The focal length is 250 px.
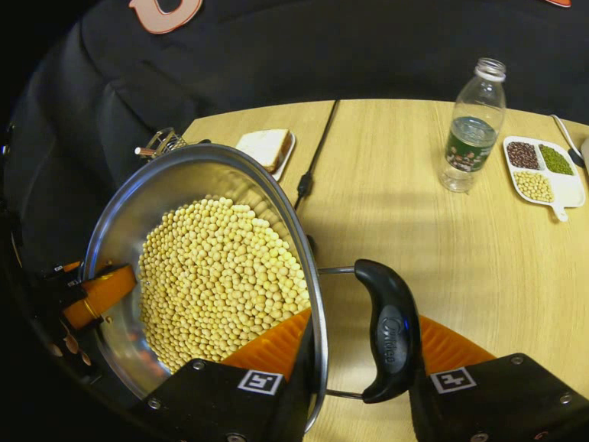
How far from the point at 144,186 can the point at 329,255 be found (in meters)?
0.259

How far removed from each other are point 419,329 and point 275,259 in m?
0.109

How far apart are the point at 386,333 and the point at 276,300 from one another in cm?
8.4

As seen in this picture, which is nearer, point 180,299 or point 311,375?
point 311,375

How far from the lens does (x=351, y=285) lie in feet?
1.037

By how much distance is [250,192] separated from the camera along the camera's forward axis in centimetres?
18.1

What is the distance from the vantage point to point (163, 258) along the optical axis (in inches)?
8.52

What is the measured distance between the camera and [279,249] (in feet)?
0.570

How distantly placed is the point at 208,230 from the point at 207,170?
2.28 inches

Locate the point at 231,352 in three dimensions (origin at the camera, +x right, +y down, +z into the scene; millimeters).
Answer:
(-55, 113, 160)

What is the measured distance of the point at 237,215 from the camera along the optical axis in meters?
0.202

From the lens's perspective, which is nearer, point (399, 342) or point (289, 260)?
point (399, 342)

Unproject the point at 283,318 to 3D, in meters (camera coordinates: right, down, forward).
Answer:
(-0.010, 0.075, 0.155)

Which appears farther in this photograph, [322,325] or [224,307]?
[224,307]

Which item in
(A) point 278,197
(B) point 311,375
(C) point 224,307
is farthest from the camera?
(C) point 224,307

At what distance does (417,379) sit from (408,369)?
13mm

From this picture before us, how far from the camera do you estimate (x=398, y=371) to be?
0.269 ft

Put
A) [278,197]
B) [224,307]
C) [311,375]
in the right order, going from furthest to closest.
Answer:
1. [224,307]
2. [278,197]
3. [311,375]

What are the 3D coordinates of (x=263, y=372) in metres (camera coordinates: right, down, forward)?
(-0.016, 0.065, 0.077)

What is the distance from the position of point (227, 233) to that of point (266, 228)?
0.122ft

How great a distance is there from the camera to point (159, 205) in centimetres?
21.5

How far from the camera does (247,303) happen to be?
0.169m

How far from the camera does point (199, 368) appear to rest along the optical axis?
0.080 m
